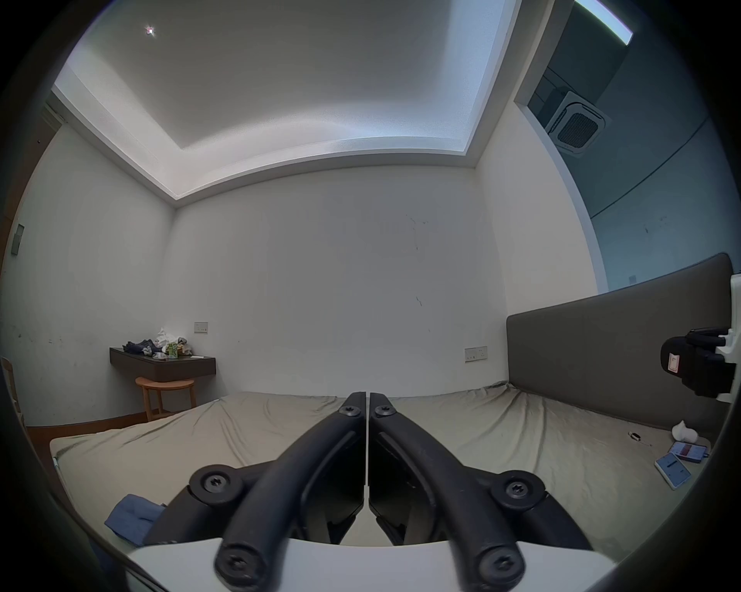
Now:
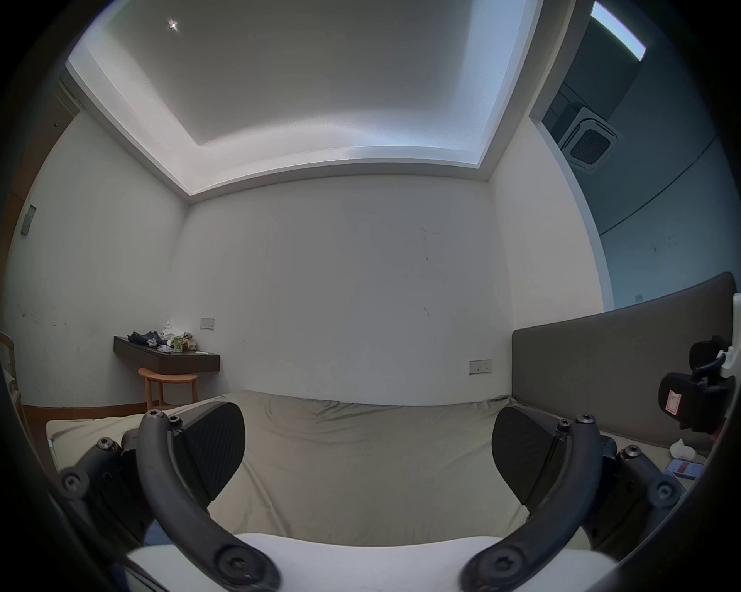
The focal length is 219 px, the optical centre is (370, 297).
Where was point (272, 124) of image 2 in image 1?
[254, 122]
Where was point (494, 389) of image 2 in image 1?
[492, 376]
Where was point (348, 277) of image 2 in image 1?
[338, 271]
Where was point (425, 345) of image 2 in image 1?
[419, 336]
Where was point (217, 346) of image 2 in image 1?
[212, 349]
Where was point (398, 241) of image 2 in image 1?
[387, 233]
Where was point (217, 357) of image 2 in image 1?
[212, 361]
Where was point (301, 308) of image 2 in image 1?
[293, 305]
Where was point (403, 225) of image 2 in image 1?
[391, 216]
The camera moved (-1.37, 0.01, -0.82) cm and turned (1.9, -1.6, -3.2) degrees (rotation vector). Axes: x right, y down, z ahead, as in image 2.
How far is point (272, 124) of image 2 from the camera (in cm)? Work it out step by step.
Same point in image 1: (254, 122)
Lens distortion: too large to triangulate
Depth ≈ 146.2 cm
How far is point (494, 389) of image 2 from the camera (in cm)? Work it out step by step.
Same point in image 1: (492, 376)
Lens distortion: too large to triangulate
Depth ≈ 133.5 cm
